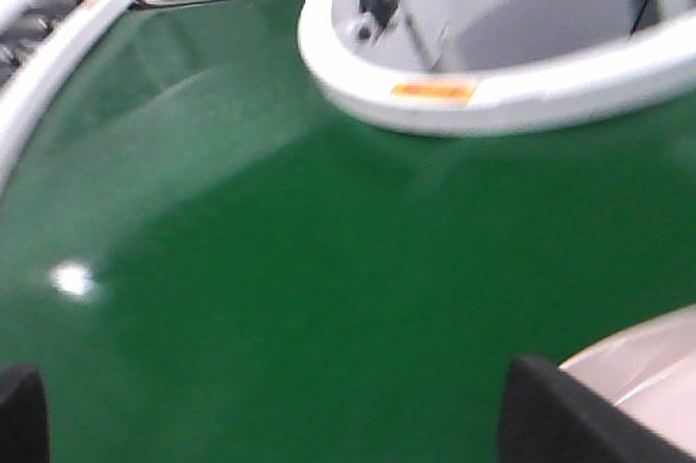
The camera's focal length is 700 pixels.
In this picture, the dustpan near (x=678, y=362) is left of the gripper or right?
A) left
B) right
B) right
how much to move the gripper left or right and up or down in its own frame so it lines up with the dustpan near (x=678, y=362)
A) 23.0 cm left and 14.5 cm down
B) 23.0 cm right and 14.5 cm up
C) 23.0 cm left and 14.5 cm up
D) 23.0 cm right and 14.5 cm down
D) 23.0 cm right and 14.5 cm down
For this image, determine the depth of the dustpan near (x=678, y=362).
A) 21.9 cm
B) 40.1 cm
B) 40.1 cm
